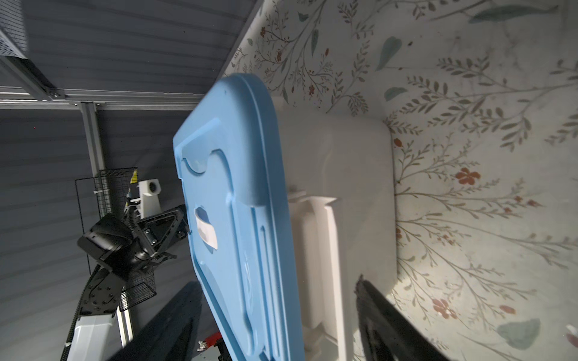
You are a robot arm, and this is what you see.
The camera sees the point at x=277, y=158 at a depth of 102 millimetres.
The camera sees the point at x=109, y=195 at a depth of 660 millimetres.
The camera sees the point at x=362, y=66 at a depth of 233 millimetres.
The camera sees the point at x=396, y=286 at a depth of 240 millimetres.
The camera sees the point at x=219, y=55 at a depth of 596 millimetres.
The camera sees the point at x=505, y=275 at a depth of 160 millimetres.
